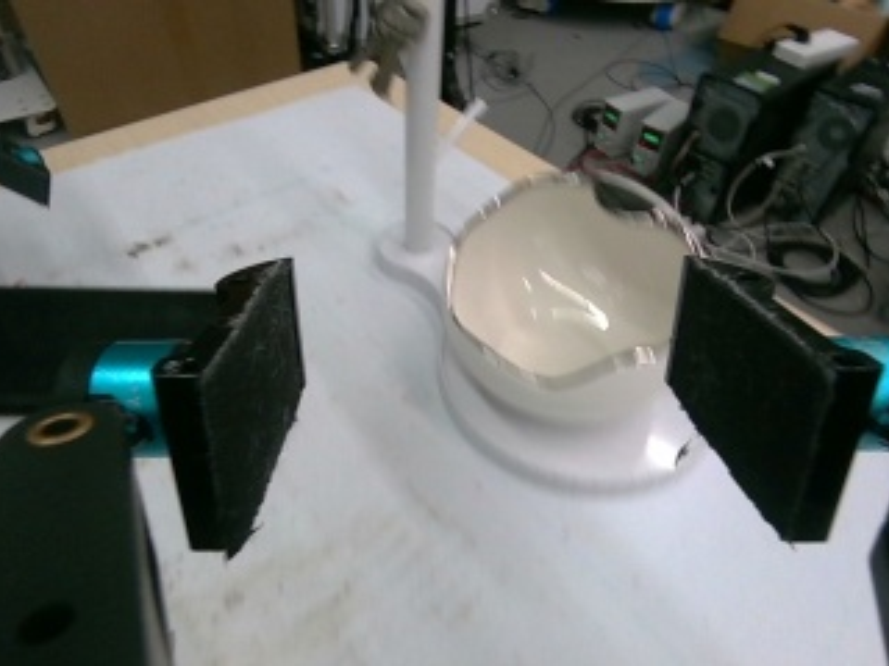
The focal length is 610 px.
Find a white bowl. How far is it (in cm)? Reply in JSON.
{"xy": [562, 267], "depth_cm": 35.7}
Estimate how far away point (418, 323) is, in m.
0.40
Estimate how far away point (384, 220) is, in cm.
47.3
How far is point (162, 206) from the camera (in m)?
0.48
